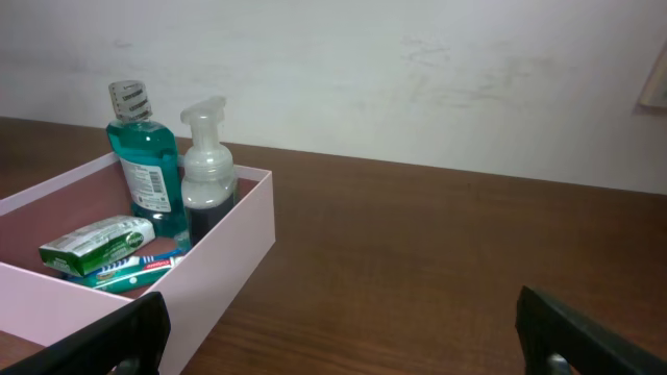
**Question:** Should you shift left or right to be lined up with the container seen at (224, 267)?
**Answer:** Left.

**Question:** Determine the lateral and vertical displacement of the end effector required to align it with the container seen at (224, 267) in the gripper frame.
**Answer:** Left by 9.1 centimetres, down by 11.1 centimetres.

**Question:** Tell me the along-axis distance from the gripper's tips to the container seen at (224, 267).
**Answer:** 16.1 centimetres.

